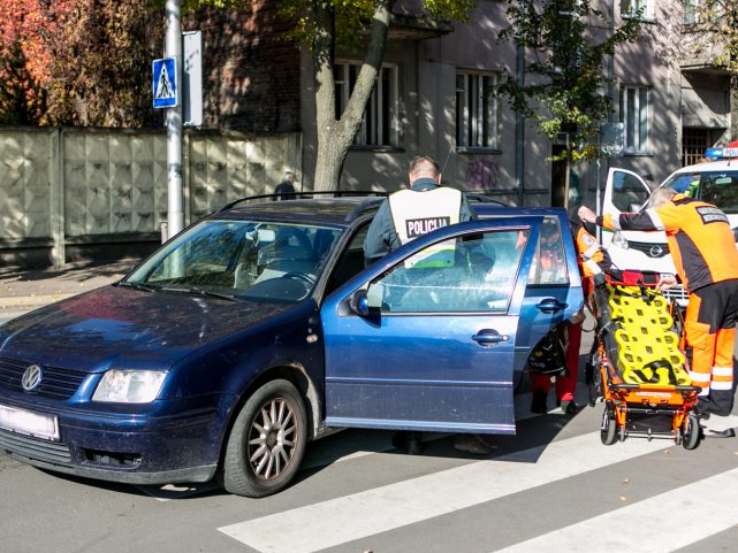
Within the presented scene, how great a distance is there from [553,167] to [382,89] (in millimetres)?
6659

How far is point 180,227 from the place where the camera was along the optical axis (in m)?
13.6

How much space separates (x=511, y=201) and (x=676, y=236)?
1857 cm

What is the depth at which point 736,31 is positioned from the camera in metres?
27.3

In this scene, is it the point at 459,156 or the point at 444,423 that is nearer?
the point at 444,423

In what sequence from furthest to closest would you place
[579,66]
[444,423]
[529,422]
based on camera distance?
[579,66] > [529,422] > [444,423]

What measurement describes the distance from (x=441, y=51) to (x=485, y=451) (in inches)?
716

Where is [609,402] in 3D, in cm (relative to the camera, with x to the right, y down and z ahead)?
(165, 87, 700)

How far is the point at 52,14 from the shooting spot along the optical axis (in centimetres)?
2428

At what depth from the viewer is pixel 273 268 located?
21.2 feet

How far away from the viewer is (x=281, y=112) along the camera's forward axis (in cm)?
2200

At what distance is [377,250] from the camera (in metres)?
6.49

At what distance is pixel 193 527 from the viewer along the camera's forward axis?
5.22 metres

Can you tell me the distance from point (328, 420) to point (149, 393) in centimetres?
126

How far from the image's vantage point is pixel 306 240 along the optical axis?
6566 mm

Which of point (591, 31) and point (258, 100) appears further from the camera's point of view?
point (591, 31)

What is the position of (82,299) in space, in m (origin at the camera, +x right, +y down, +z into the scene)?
(-1.81, 0.15, 6.46)

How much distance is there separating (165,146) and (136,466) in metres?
15.2

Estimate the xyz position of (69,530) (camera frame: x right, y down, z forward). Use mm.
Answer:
(-1493, 1269, 5114)

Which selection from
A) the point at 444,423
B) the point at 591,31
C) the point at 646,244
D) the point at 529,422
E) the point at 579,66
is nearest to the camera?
the point at 444,423

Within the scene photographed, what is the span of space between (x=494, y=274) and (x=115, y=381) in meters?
2.41

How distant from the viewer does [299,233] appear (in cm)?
663

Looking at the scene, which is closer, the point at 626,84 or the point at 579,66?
the point at 579,66
